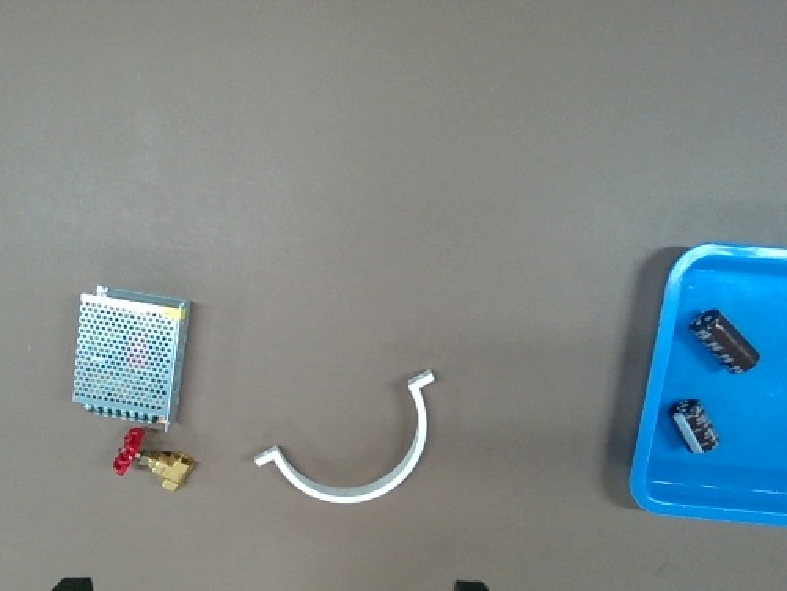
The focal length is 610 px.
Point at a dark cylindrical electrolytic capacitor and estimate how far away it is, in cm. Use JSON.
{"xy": [720, 337], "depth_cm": 56.3}
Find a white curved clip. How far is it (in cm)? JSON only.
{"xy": [377, 488], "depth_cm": 62.2}
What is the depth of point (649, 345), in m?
0.598
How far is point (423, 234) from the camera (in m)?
0.592
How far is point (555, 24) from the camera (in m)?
0.550
